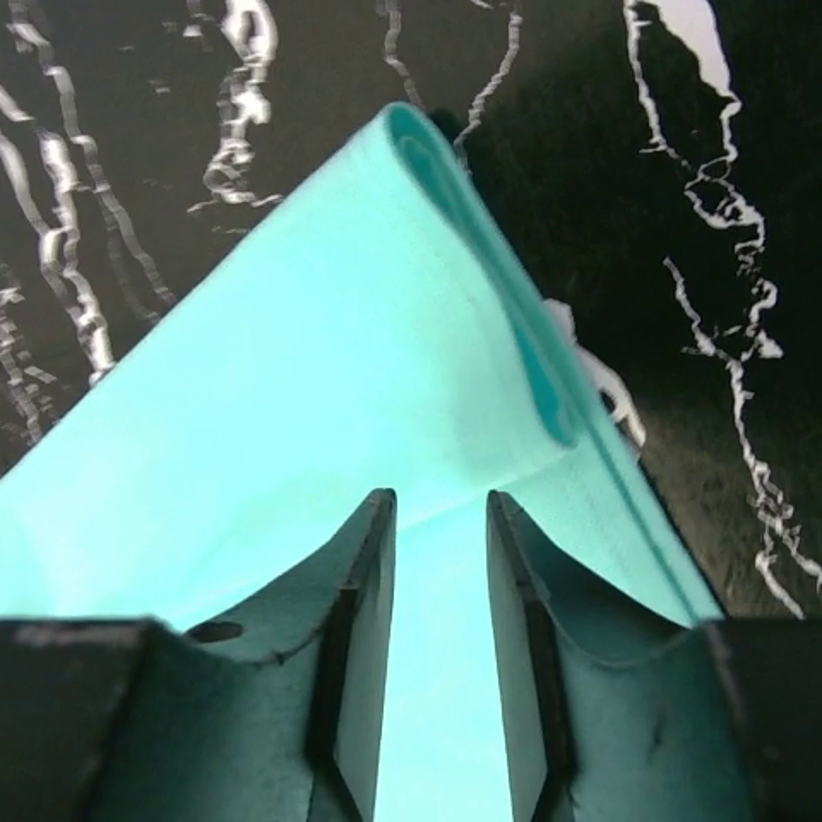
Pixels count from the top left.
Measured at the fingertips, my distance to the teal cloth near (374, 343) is 60 mm.
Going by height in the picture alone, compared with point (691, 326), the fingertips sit lower.
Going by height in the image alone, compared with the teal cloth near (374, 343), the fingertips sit lower.
